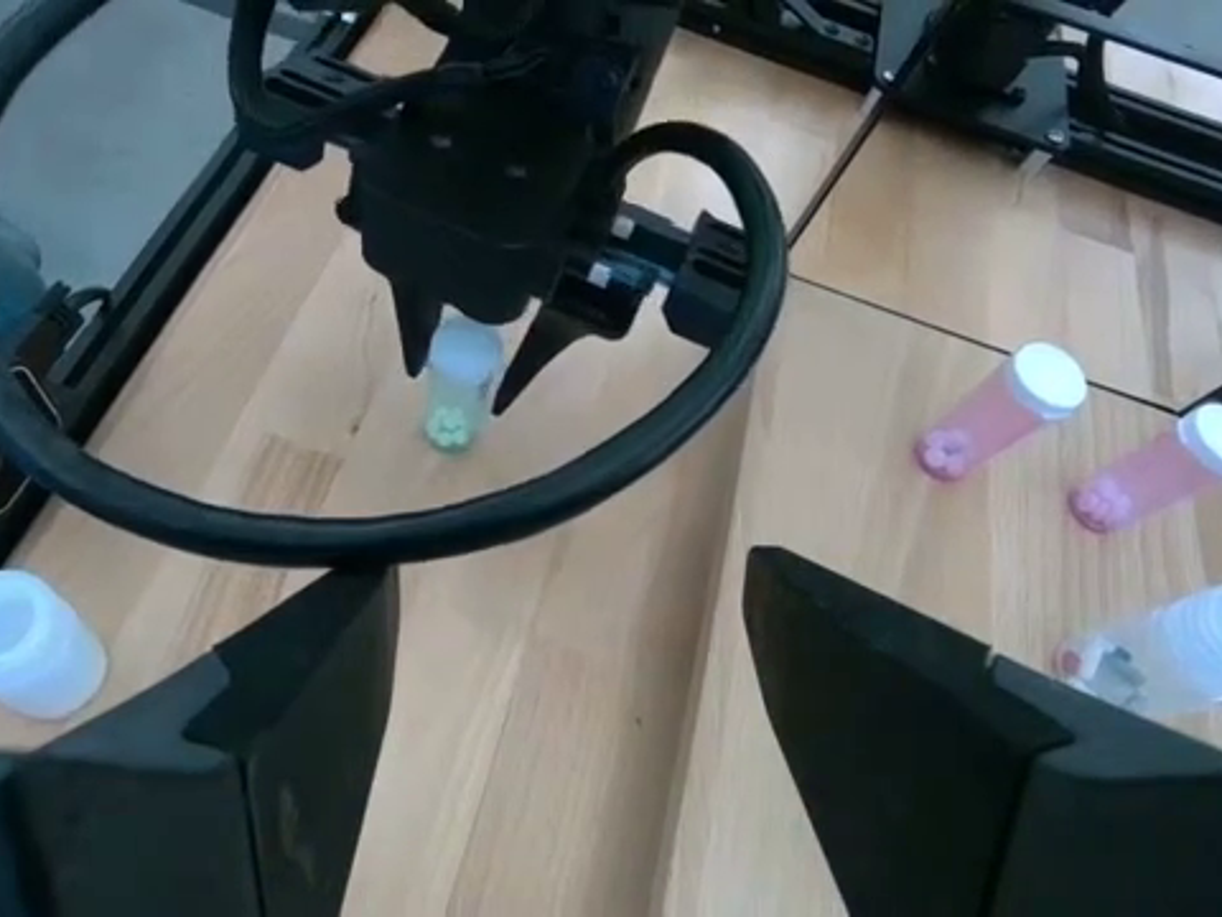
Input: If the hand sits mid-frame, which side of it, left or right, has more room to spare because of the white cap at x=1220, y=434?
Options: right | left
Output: left
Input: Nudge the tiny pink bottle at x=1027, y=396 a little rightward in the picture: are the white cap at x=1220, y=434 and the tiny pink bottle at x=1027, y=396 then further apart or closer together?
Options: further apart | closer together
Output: closer together
